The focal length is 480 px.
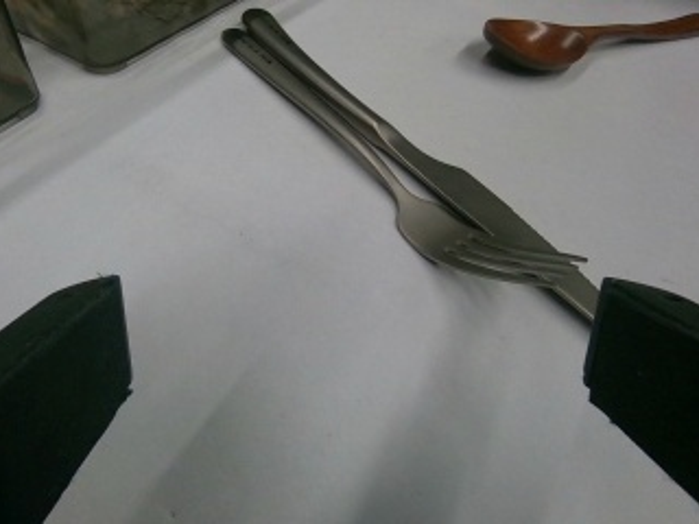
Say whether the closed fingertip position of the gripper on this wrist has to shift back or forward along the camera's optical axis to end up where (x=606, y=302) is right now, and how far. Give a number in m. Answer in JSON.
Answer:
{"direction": "back", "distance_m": 0.028}

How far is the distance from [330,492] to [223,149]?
5.03 inches

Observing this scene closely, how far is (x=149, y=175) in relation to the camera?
0.547 ft

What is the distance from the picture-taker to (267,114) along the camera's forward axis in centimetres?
19.8

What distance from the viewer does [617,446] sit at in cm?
13.5

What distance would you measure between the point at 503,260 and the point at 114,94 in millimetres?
167

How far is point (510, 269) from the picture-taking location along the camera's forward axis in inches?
6.27

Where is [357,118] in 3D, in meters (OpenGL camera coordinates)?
(0.003, 0.059, -0.197)

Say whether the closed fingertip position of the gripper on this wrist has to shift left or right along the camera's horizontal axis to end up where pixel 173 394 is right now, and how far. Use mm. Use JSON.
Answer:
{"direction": "left", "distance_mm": 48}

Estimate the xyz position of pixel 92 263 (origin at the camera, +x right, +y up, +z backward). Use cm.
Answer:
(-8.0, 0.0, -14.1)

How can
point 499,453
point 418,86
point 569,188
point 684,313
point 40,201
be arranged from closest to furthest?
1. point 684,313
2. point 499,453
3. point 40,201
4. point 569,188
5. point 418,86

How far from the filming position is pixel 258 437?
11.9cm

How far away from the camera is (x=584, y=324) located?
15.9 cm

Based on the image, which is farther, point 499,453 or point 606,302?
point 499,453

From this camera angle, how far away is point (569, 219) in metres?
0.189

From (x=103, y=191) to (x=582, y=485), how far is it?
17.1cm

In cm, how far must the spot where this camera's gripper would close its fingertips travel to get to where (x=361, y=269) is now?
4.4

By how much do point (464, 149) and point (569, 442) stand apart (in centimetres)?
12.1

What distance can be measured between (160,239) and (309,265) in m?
0.049

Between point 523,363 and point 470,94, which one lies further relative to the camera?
point 470,94

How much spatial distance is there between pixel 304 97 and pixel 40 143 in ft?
0.345

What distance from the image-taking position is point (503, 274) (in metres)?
0.157

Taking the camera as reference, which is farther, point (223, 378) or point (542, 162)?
point (542, 162)

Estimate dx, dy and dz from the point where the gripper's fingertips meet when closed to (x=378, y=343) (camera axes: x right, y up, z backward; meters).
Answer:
(0.007, -0.017, -0.028)

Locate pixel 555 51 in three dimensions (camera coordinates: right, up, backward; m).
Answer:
(0.103, 0.106, -0.244)

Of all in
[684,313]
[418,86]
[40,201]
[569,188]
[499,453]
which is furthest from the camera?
[418,86]

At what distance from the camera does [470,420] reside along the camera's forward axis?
13.3 centimetres
